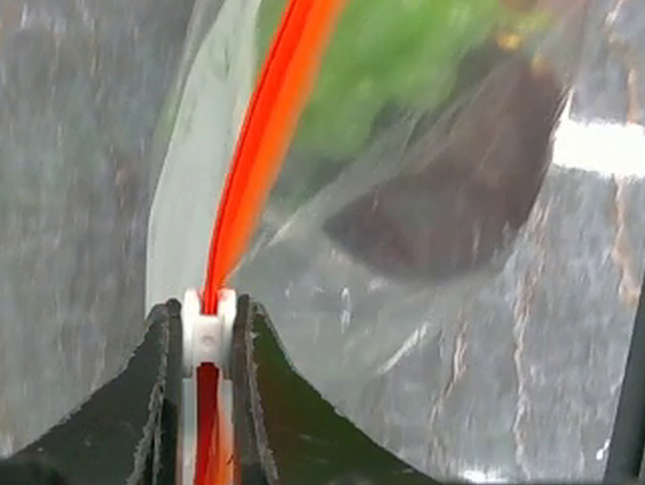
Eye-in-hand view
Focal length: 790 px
Prompt: Which is closest to the camera between pixel 248,437 and pixel 27,421?
Response: Comparing pixel 248,437 and pixel 27,421, the smaller distance from the camera belongs to pixel 248,437.

Prompt: Range to pixel 39,176 in meters?
Response: Pixel 39,176 has a depth from the camera of 0.34 m.

Prompt: How far does the camera sit from pixel 141,200 in meters?
Response: Pixel 141,200 sits 0.34 m from the camera.

Prompt: Guess how far pixel 519,381 is from the lens. Measure in meters.
Response: The estimated depth of pixel 519,381 from the camera is 0.33 m.

Prompt: Pixel 141,65 is how far from the camera in meters?
Response: Pixel 141,65 sits 0.34 m from the camera.

Prompt: What's the depth of pixel 95,437 in this frame in meters?
Response: The image puts pixel 95,437 at a depth of 0.08 m.

Prompt: So how far is pixel 141,200 from pixel 519,381 in meters?
Response: Taking depth into account, pixel 141,200 and pixel 519,381 are 0.17 m apart.

